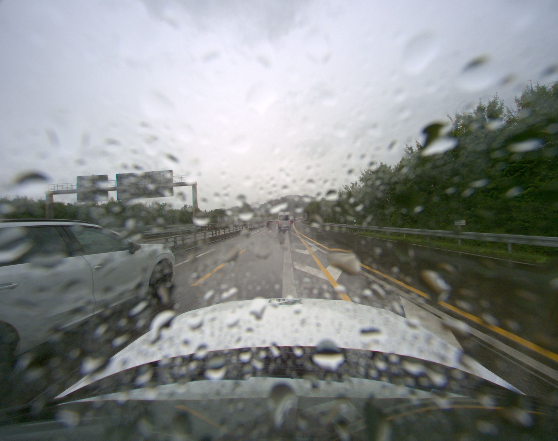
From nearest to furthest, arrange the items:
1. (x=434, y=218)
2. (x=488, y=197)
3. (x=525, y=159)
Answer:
(x=525, y=159) → (x=488, y=197) → (x=434, y=218)

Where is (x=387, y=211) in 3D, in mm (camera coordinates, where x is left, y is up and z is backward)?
(-10831, 832, -21618)

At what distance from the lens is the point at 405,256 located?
18.8 m

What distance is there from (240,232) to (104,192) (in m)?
27.8

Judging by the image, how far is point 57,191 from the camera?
3251 cm

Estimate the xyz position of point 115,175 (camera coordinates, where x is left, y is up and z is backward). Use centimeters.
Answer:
(2707, 703, -3366)

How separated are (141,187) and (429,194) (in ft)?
122

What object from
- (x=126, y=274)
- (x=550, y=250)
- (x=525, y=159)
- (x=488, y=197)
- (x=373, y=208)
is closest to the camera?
(x=126, y=274)

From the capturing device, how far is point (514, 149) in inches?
438

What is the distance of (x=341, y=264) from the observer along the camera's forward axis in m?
7.06

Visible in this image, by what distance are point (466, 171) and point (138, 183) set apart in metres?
40.2

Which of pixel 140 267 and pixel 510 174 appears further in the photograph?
pixel 510 174

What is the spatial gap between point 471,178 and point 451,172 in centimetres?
371

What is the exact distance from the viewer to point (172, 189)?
1320 inches

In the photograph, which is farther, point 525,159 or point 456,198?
point 456,198

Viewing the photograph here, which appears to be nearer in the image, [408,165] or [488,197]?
[488,197]

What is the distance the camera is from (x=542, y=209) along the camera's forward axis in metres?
9.27

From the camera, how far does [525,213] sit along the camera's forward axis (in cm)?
999

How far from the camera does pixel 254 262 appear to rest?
7609 millimetres

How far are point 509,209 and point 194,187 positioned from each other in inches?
1330

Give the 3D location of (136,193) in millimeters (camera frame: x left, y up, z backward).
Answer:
(23484, 4045, -33545)

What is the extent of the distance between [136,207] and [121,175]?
23.8 m

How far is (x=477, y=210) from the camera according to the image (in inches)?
493
